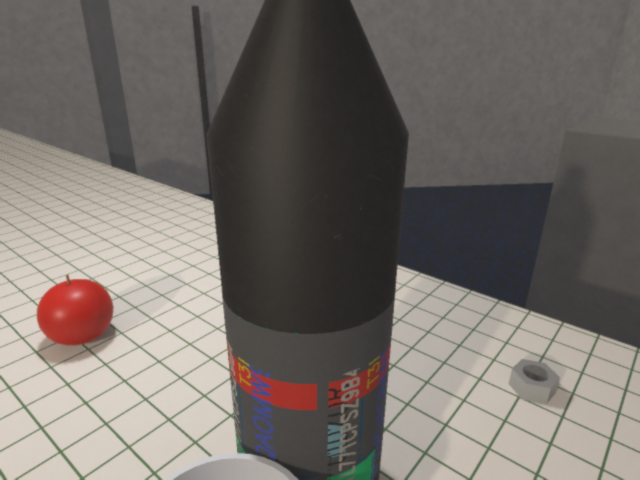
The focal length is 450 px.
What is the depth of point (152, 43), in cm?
324.8
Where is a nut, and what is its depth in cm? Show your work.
Position in the image: (532, 387)
Endpoints: (530, 400), (537, 362)
Size in pixels = √((537 − 530)² + (400 − 362)²) = 39 px
Actual size ≈ 3.4 cm
Depth = focal length × actual size ÷ size in pixels = 450 × 3.4 ÷ 39 = 39.2 cm
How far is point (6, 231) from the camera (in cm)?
67.9
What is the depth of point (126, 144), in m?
1.879
